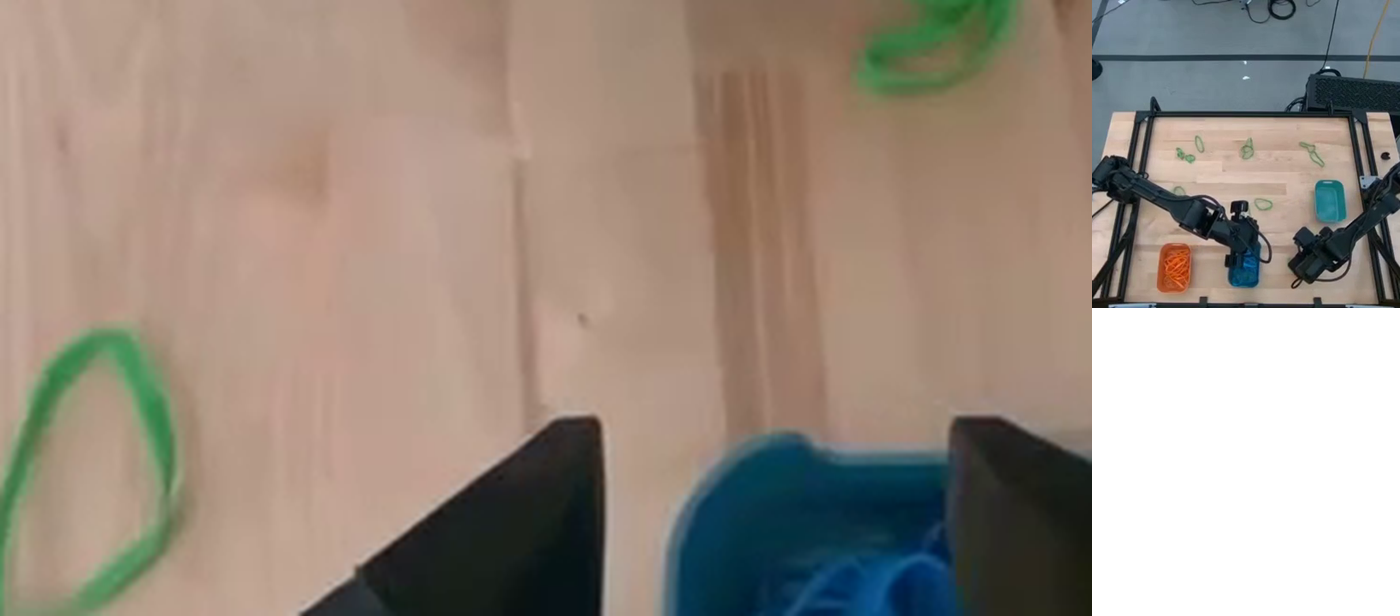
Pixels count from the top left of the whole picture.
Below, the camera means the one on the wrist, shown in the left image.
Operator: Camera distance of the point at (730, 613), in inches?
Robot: Estimated at 10.1 in.
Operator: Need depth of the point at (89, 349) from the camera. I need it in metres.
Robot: About 0.310 m from the camera.
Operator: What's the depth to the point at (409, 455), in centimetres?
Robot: Looks like 29.2 cm.
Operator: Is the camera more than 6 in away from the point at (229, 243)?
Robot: yes
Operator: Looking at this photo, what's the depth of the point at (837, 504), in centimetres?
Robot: The depth is 24.8 cm.
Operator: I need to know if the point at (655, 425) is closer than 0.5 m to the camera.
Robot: yes
